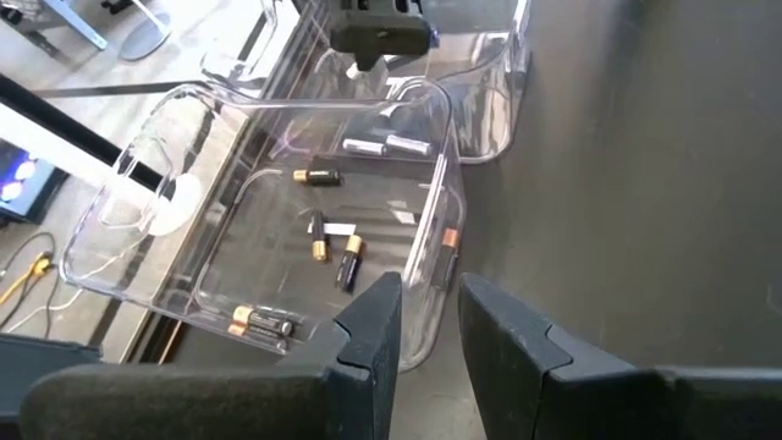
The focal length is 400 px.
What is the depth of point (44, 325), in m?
1.671
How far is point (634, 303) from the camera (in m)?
0.238
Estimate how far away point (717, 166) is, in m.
0.256
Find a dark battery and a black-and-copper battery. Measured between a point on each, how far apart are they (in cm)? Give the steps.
Dark battery: at (319, 177), depth ≈ 35.4 cm
Black-and-copper battery: at (351, 258), depth ≈ 30.9 cm
Difference in the image plane ≈ 7.6 cm
Depth difference = 35.4 − 30.9 = 4.5 cm
Distance = √(difference in the image plane² + depth difference²) = √(7.6² + 4.5²) = 8.8 cm
